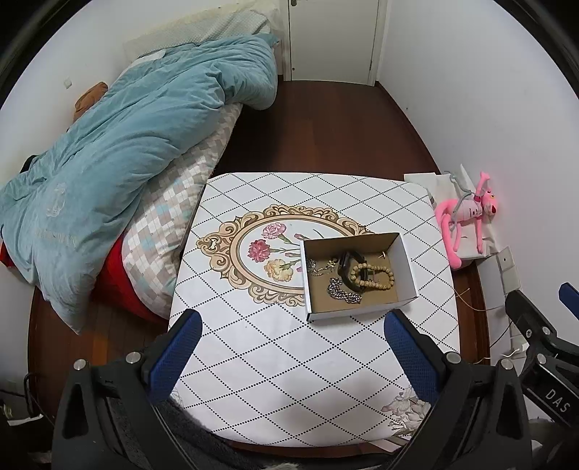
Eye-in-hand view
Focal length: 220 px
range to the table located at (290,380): 0.313 m
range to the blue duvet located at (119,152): 0.343 m
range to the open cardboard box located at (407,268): 0.330 m
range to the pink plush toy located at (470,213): 0.670 m
